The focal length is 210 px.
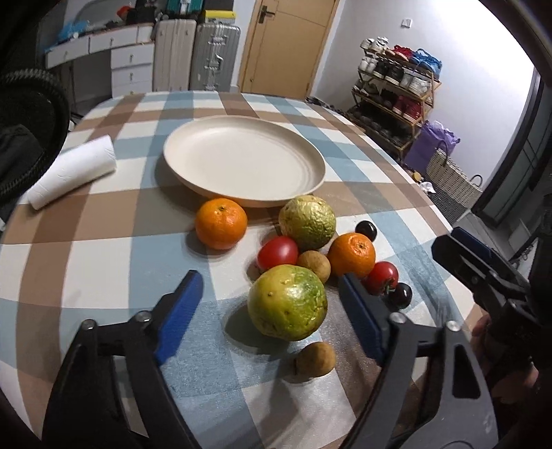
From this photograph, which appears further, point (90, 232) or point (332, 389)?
point (90, 232)

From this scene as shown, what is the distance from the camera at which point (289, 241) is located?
0.163 meters

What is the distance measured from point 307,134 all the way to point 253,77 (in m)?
2.076

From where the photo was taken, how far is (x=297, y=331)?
0.101 metres

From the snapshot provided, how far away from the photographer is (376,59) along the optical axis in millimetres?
1168

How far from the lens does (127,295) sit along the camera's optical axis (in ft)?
0.399

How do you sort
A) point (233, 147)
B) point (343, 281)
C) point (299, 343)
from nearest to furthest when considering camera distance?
point (343, 281) → point (299, 343) → point (233, 147)

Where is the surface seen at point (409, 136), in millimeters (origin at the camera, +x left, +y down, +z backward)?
(-1045, -601, -1267)

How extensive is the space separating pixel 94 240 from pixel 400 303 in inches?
10.96

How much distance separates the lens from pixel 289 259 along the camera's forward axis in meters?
0.154

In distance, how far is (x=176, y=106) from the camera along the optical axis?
0.375m

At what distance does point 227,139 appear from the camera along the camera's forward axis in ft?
0.956

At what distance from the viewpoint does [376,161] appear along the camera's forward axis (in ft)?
1.272

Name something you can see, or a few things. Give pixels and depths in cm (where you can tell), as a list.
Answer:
- window (524, 146)
- fruit (287, 303): 10.1 cm

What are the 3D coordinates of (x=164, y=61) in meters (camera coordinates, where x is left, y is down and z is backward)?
(0.792, -1.149, -1.118)

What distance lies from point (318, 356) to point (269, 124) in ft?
1.019

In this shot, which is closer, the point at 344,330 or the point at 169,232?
the point at 344,330

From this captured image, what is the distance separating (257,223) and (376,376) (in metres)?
0.175
